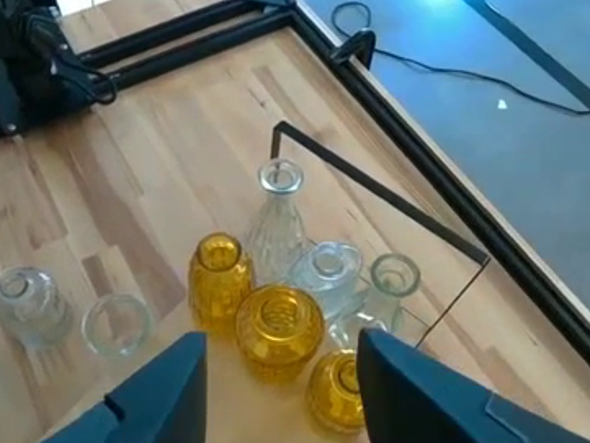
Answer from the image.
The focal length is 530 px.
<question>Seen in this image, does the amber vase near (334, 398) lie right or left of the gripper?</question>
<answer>Right.</answer>
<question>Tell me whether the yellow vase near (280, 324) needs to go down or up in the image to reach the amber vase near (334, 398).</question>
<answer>Down.</answer>
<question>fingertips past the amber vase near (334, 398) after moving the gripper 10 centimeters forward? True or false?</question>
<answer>False.</answer>
